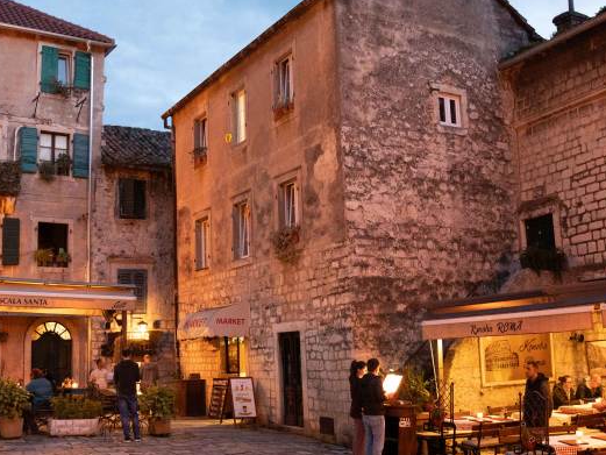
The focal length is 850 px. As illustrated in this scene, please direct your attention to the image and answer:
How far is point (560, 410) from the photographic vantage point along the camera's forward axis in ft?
43.0

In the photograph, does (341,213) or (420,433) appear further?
(341,213)

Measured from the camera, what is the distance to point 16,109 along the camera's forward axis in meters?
22.4

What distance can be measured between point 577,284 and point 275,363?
681 cm

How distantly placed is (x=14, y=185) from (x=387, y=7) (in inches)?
421

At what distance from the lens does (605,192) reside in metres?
15.2

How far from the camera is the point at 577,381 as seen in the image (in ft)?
52.4

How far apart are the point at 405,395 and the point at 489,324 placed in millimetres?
2268

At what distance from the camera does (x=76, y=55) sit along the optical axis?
23589 millimetres

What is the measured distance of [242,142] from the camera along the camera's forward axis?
63.4ft

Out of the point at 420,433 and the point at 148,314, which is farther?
the point at 148,314

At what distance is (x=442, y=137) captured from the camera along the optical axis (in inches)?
649

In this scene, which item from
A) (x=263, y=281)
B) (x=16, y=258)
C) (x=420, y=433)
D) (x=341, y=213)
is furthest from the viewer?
(x=16, y=258)

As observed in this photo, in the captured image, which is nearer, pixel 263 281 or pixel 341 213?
pixel 341 213

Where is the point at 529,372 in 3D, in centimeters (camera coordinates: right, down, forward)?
(325, 208, 1225)

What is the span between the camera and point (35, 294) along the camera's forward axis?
16.5 meters

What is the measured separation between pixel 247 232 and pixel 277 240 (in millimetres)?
2217

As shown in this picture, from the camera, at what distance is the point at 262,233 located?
18169mm

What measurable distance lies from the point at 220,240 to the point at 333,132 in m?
5.56

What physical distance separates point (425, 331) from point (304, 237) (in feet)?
12.0

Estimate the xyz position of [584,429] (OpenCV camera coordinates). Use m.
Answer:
(3.98, 2.86, 12.08)

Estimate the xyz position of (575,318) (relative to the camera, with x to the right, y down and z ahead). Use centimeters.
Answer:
(365, 122, 1144)

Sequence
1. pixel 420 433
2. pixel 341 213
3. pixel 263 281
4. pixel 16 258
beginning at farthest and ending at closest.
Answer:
1. pixel 16 258
2. pixel 263 281
3. pixel 341 213
4. pixel 420 433
